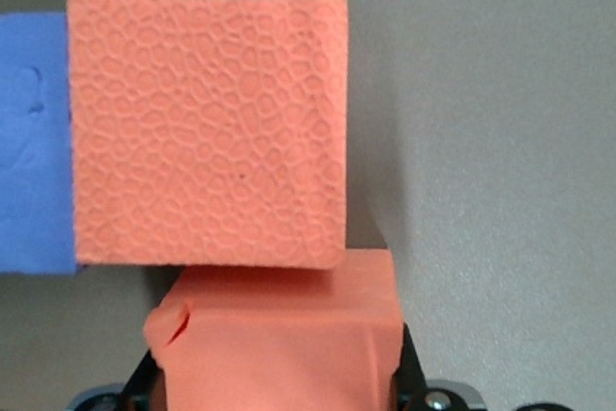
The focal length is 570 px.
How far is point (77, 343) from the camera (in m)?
0.190
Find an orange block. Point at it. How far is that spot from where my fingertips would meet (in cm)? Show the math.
Where the fingertips would meet: at (285, 349), depth ≈ 16.4 cm
Orange block: at (207, 101), depth ≈ 12.0 cm
Forward = object depth − fingertip depth = 12.0 − 16.4 = -4.4 cm
Right of the fingertips ≈ -1.4 cm
Down from the fingertips ≈ -6.9 cm
Distance = √(forward² + right² + down²) = √((-4.4)² + (-1.4)² + (-6.9)²) = 8.3 cm
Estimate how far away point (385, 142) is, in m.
0.183
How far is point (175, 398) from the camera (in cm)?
12.8
